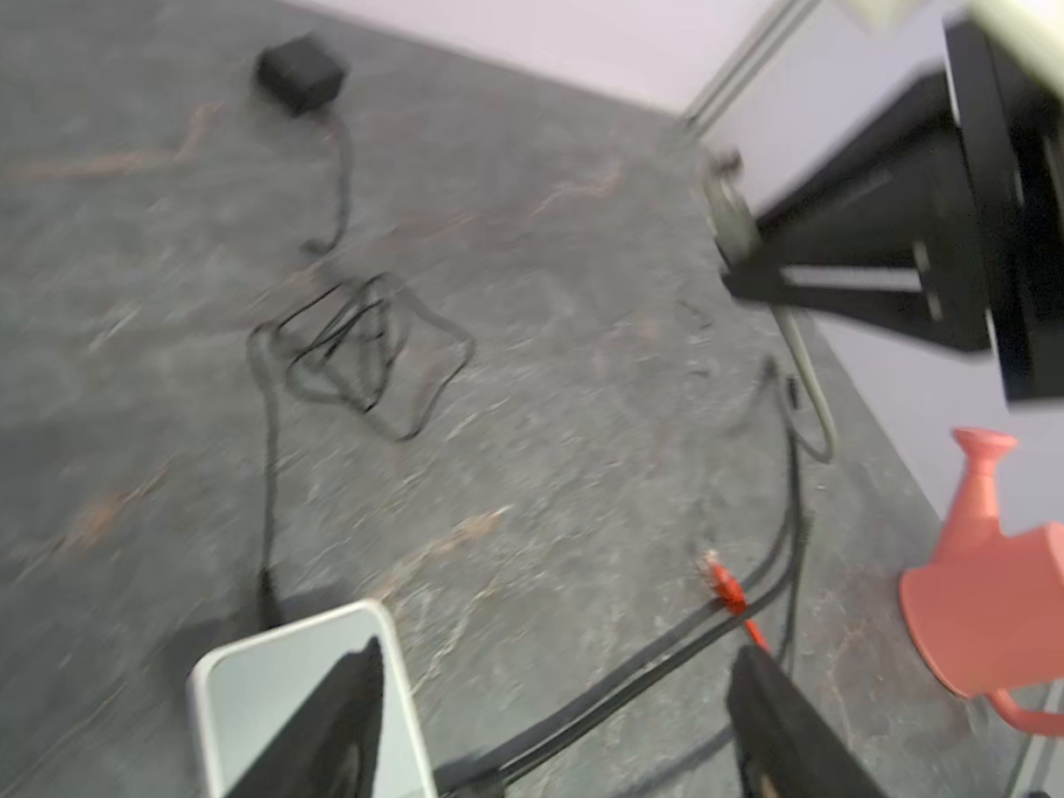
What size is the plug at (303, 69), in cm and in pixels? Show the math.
True size ≈ 5.0 cm
Endpoints: (275, 98), (325, 48)
Apparent size = √((325 − 275)² + (98 − 48)²) = 71 px
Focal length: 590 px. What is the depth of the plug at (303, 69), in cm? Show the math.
Depth = focal length × true size ÷ apparent size = 590 × 5.0 ÷ 71 = 41.5 cm
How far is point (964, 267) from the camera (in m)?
0.153
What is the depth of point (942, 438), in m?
0.681
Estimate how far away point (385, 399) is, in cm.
32.4
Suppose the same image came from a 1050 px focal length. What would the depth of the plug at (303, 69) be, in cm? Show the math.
Depth = focal length × true size ÷ apparent size = 1050 × 5.0 ÷ 71 = 73.9 cm
